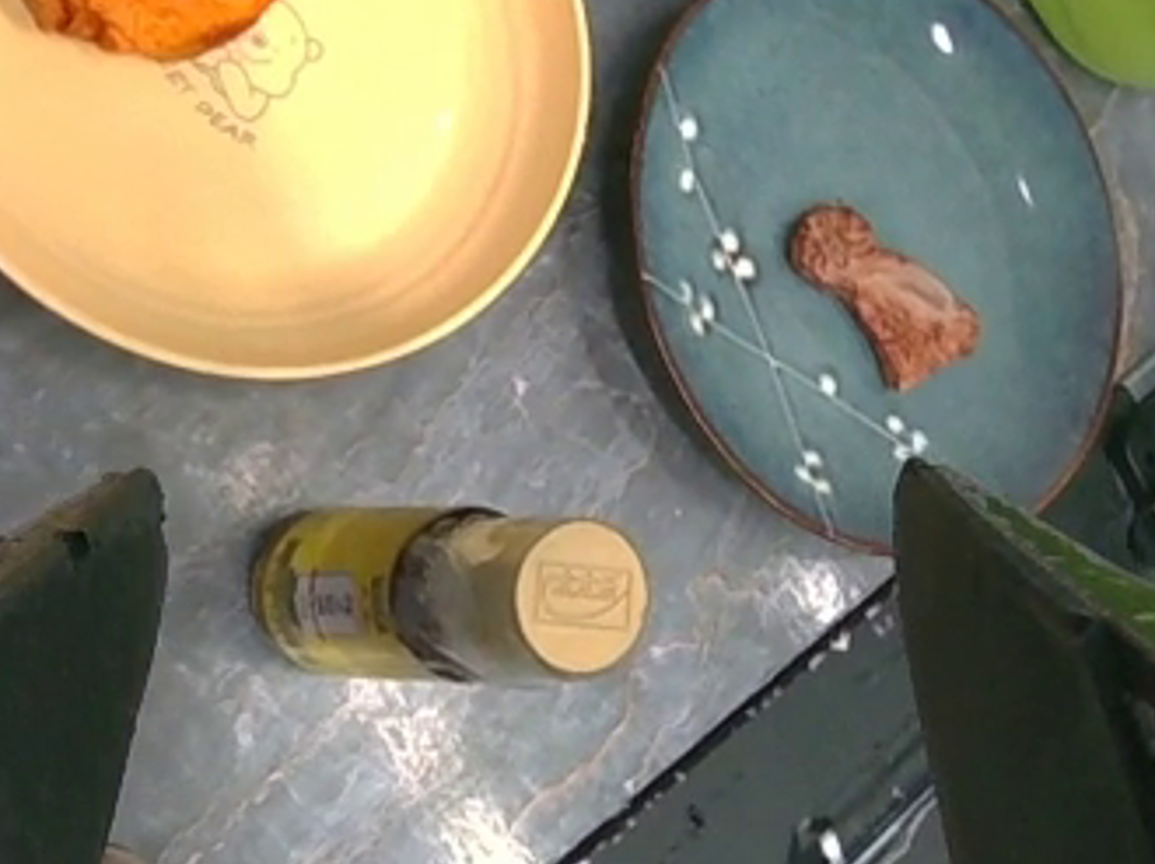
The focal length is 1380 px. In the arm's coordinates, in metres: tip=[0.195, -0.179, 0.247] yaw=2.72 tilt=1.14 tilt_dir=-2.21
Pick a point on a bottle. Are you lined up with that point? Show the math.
Bottle: at (369, 592)
Where the gripper would land, going straight down: (137, 570)
Offset right in the picture ≈ 0.034 m
Offset up in the picture ≈ -0.007 m
Picture right, in the arm's axes = (cos(yaw), sin(yaw)) = (cos(2.72), sin(2.72)) = (-0.912, 0.409)
Picture up, in the arm's axes = (-sin(yaw), cos(yaw)) = (-0.409, -0.912)
Move = offset right * picture right + offset up * picture up = 0.034 * (-0.912, 0.409) + (-0.007) * (-0.409, -0.912) = (-0.028, 0.020) m
Target = tip + move = (0.195, -0.179) + (-0.028, 0.020) = (0.167, -0.159) m
Distance to move = sqrt((-0.028)^2 + 0.020^2) = 0.034 m
Lined up (within 0.02 m)? 0.034 >= 0.02, so no
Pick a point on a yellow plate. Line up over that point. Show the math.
Yellow plate: at (306, 197)
Where the gripper would land, going straight down: (137, 570)
Offset right in the picture ≈ 0.039 m
Offset up in the picture ≈ 0.105 m
Picture right, in the arm's axes = (cos(yaw), sin(yaw)) = (cos(2.72), sin(2.72)) = (-0.912, 0.409)
Picture up, in the arm's axes = (-sin(yaw), cos(yaw)) = (-0.409, -0.912)
Move = offset right * picture right + offset up * picture up = 0.039 * (-0.912, 0.409) + 0.105 * (-0.409, -0.912) = (-0.079, -0.080) m
Target = tip + move = (0.195, -0.179) + (-0.079, -0.080) = (0.116, -0.259) m
Distance to move = sqrt((-0.079)^2 + (-0.080)^2) = 0.112 m
Lined up before the move (within 0.02 m)? 0.112 >= 0.02, so no
